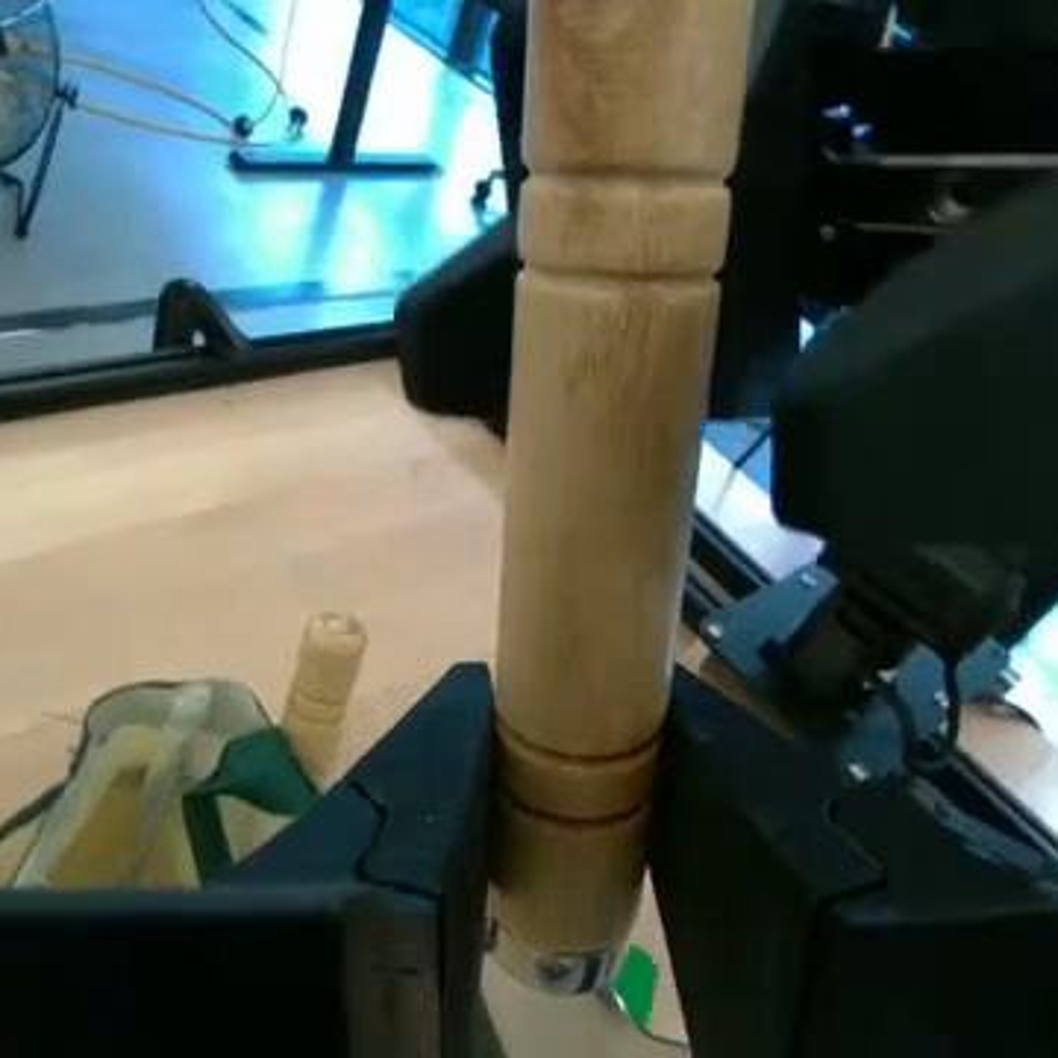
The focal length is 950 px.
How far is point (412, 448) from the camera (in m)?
0.63
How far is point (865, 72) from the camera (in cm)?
13.6
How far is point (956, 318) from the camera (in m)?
0.06
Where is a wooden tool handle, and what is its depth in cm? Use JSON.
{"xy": [636, 60], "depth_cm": 6.3}
